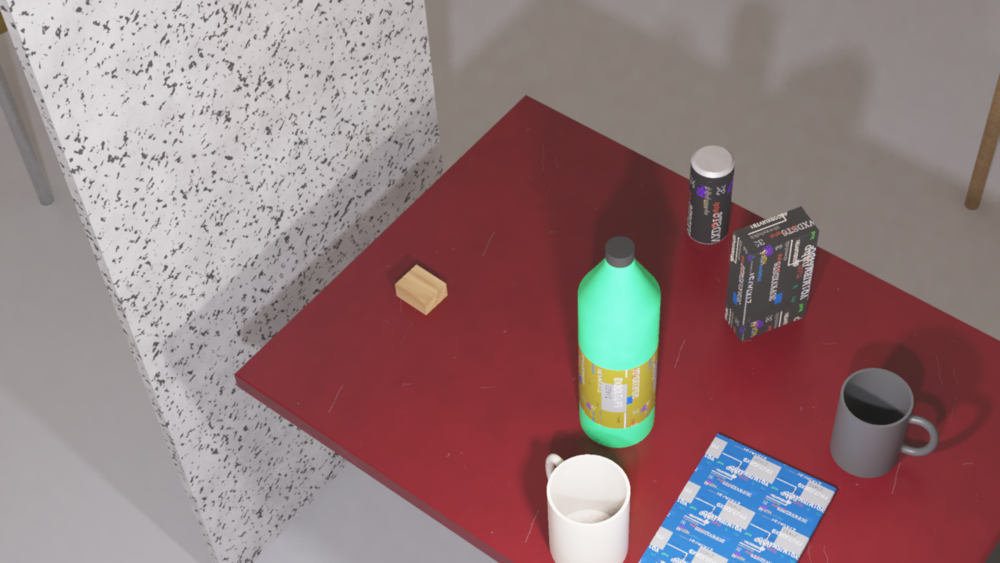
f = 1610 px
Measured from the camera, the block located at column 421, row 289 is 6.6 feet away.
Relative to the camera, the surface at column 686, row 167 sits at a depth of 10.3 feet.
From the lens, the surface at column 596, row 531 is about 5.5 feet away.
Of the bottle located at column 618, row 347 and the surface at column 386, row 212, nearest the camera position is the bottle located at column 618, row 347.
